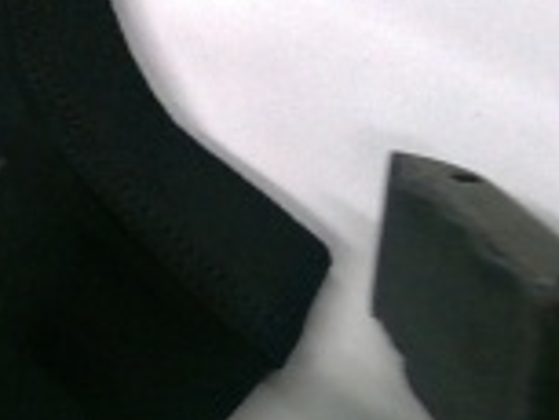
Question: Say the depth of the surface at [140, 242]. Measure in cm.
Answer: Somewhere near 11.3 cm.

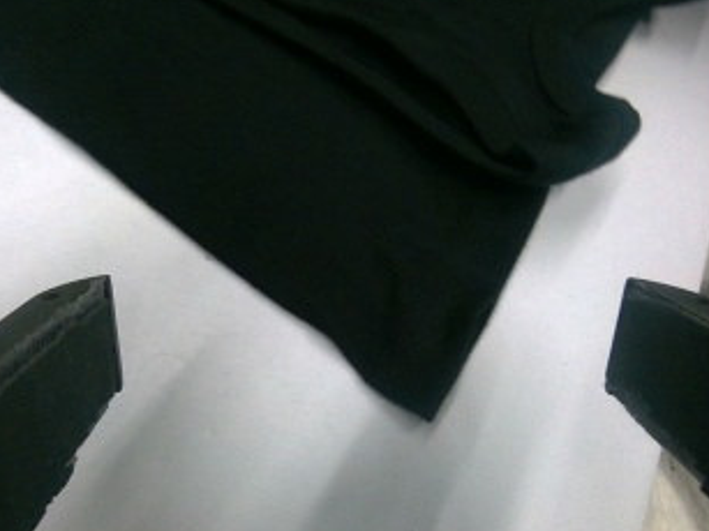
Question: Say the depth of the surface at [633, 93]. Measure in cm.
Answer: Somewhere near 22.7 cm.

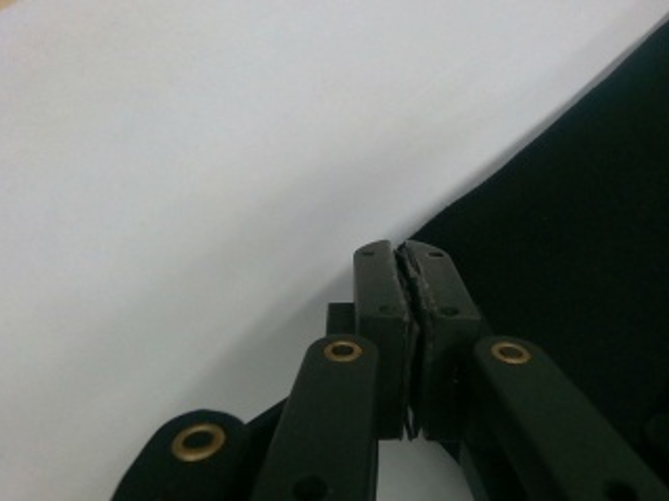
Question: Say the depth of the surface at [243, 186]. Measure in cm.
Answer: Somewhere near 17.6 cm.

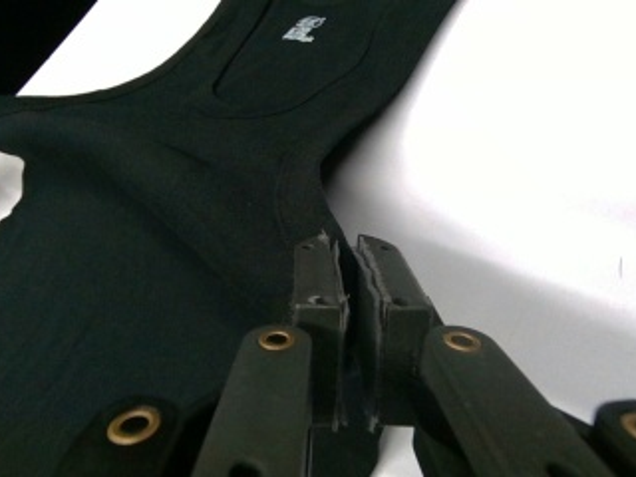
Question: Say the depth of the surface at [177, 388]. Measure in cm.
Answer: Somewhere near 18.1 cm.

